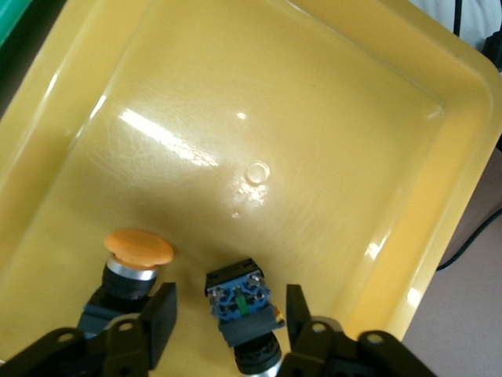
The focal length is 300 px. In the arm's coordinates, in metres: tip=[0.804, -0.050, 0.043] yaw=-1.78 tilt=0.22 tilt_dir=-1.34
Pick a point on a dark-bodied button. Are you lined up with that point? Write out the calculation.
Dark-bodied button: pixel (244, 301)
Where the gripper would land: (228, 288)
Error right in the image ≈ 0.009 m
Error up in the image ≈ -0.008 m
Image right, in the arm's axes = (cos(yaw), sin(yaw)) = (cos(-1.78), sin(-1.78)) = (-0.208, -0.978)
Image up, in the arm's axes = (-sin(yaw), cos(yaw)) = (0.978, -0.208)
Move = error right × image right + error up × image up = 0.009 × (-0.208, -0.978) + (-0.008) × (0.978, -0.208) = (-0.010, -0.007) m
Goal = tip + move = (0.804, -0.050) + (-0.010, -0.007) = (0.794, -0.057) m
Length of the move = √((-0.010)² + (-0.007)²) = 0.012 m
Lined up (within 0.02 m)? 0.012 < 0.02, so yes
